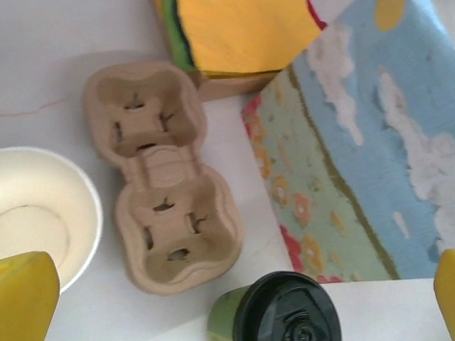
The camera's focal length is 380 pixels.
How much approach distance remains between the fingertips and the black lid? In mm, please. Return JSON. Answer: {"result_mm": 112}
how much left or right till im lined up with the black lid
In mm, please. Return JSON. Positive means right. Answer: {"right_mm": 31}
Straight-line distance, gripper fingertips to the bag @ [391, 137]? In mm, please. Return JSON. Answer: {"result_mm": 208}
